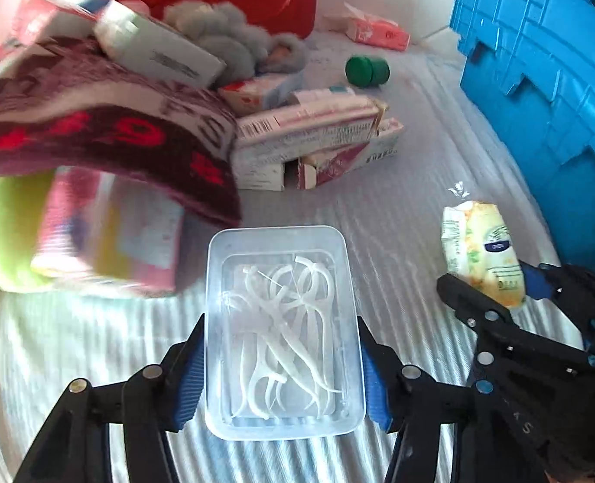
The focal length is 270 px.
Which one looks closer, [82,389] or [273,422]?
[82,389]

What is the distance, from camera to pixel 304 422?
89mm

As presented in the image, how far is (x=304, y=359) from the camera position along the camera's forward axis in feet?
0.331

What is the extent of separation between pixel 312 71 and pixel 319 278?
294 mm

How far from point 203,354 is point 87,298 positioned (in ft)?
0.343

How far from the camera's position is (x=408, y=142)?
22.6 cm

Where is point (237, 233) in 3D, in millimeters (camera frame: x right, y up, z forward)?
(-29, 4, 125)

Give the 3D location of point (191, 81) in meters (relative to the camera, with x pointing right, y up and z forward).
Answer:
(-0.073, 0.116, 0.155)

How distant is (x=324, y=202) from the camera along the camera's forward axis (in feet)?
0.602

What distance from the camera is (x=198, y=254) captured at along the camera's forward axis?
0.502 ft

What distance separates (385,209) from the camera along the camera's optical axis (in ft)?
0.602

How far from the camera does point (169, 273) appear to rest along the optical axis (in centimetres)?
13.1

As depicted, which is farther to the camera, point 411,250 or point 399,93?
point 399,93

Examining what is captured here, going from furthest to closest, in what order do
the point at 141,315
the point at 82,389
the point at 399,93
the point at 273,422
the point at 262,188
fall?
the point at 399,93, the point at 262,188, the point at 141,315, the point at 273,422, the point at 82,389

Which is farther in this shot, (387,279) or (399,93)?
(399,93)

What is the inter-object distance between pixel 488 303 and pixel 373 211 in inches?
3.92

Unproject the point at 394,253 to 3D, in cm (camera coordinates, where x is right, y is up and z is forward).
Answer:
(6.3, -0.7, 16.6)

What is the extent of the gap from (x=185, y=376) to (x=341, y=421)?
0.207 feet

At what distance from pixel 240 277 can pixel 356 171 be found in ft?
0.434

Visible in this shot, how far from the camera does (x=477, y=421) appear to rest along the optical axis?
0.049m

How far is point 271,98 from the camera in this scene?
0.190 m

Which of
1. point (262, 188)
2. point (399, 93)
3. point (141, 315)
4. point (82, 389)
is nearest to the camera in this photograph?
point (82, 389)

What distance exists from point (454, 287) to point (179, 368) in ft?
0.497
